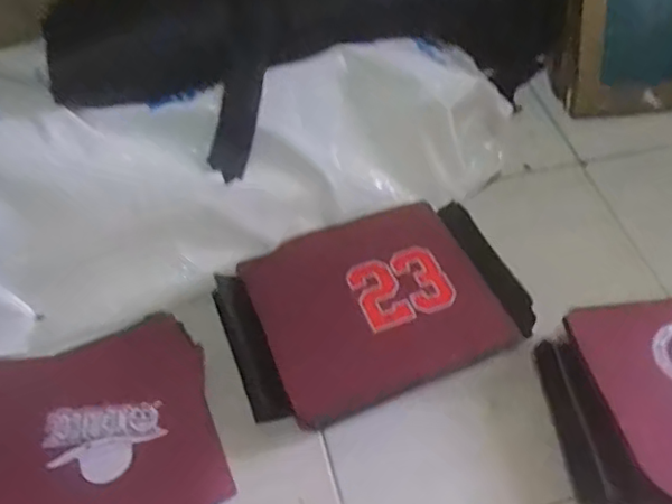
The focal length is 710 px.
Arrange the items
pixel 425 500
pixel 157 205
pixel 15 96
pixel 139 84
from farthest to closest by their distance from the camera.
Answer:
1. pixel 139 84
2. pixel 15 96
3. pixel 157 205
4. pixel 425 500

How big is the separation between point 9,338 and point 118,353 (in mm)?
120

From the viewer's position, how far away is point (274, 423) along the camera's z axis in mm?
661

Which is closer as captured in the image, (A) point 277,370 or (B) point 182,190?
(A) point 277,370

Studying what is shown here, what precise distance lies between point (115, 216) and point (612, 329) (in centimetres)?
52.0

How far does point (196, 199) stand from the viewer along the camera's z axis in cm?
75.1

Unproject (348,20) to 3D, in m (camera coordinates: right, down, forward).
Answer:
(0.017, -0.276, 0.880)

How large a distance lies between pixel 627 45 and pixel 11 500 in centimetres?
88.9

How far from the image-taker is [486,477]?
62.7 centimetres

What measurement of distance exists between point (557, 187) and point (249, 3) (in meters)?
0.430

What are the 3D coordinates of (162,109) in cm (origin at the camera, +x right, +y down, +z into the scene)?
(-17.7, -14.5, 75.3)

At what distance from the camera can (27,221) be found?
708 mm

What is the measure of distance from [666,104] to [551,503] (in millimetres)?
613

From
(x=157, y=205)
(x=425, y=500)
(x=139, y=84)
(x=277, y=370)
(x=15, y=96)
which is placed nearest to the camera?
(x=425, y=500)

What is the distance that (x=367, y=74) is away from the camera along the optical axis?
0.793 metres

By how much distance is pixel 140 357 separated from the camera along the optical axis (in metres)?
0.713

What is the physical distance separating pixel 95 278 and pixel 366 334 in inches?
11.30

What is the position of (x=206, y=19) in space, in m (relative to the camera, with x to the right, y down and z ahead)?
(-0.165, -0.297, 0.950)

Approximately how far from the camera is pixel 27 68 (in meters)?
0.868

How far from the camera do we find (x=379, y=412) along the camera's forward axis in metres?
0.666

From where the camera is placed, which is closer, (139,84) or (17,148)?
(17,148)

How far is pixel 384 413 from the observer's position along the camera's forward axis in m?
0.665

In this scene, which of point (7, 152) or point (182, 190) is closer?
point (7, 152)
